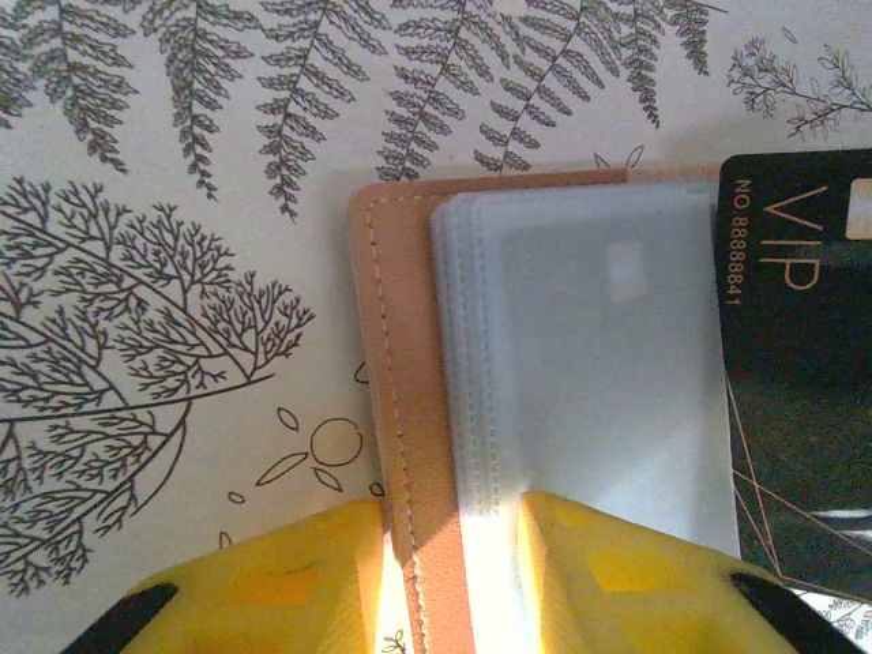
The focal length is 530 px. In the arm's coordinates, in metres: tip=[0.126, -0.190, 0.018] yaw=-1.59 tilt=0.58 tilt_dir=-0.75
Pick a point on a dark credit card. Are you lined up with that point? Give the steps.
Dark credit card: pixel (789, 409)
Spot straight below the gripper: (450, 522)
Offset right in the image: about 0.066 m
Offset up in the image: about 0.016 m
Image right, in the arm's axes = (cos(yaw), sin(yaw)) = (cos(-1.59), sin(-1.59)) = (-0.019, -1.000)
Image up, in the arm's axes = (-sin(yaw), cos(yaw)) = (1.000, -0.019)
Move = offset right * image right + offset up * image up = 0.066 * (-0.019, -1.000) + 0.016 * (1.000, -0.019) = (0.015, -0.066) m
Target = tip + move = (0.126, -0.190) + (0.015, -0.066) = (0.141, -0.256) m
Distance to move = sqrt(0.015^2 + (-0.066)^2) = 0.068 m
Lined up (within 0.02 m)? 0.068 >= 0.02, so no
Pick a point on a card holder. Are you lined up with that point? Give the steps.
Card holder: pixel (402, 409)
Spot straight below the gripper: (450, 522)
Offset right in the image: about -0.008 m
Offset up in the image: about 0.021 m
Image right, in the arm's axes = (cos(yaw), sin(yaw)) = (cos(-1.59), sin(-1.59)) = (-0.019, -1.000)
Image up, in the arm's axes = (-sin(yaw), cos(yaw)) = (1.000, -0.019)
Move = offset right * image right + offset up * image up = -0.008 * (-0.019, -1.000) + 0.021 * (1.000, -0.019) = (0.021, 0.008) m
Target = tip + move = (0.126, -0.190) + (0.021, 0.008) = (0.147, -0.182) m
Distance to move = sqrt(0.021^2 + 0.008^2) = 0.022 m
Lined up (within 0.02 m)? 0.022 >= 0.02, so no
